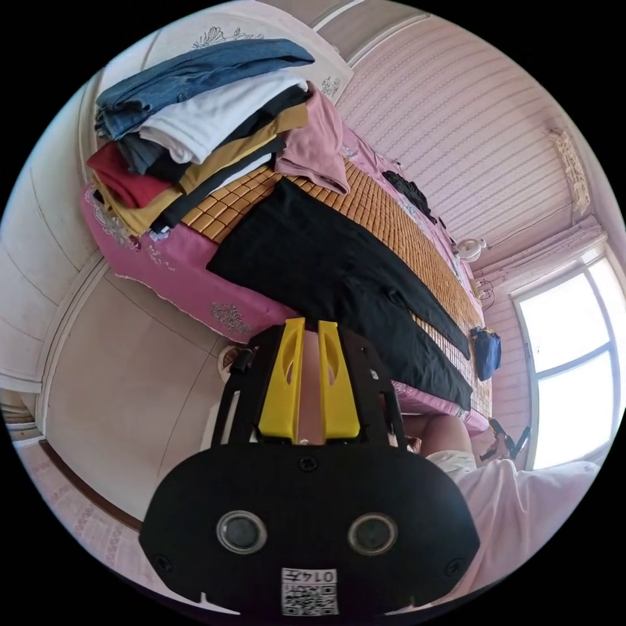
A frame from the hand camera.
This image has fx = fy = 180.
<question>Where along the depth axis is point [340, 272], counting from the camera in inches?</question>
<answer>13.8 in</answer>
<question>Tell me the depth offset from point [328, 253] to point [452, 247]. Use inches.</question>
<answer>39.0 in</answer>
<question>Does point [373, 223] or point [379, 173] sit farther from the camera?</question>
<answer>point [379, 173]</answer>
<question>Compute the depth of point [447, 461] in camera coordinates. Use inches.</question>
<answer>12.5 in</answer>
<question>Estimate depth: point [400, 257]. Use inches.</question>
<answer>22.4 in</answer>
<question>Point [452, 247] and point [400, 257]: distance in inches?</question>
<answer>52.9 in</answer>
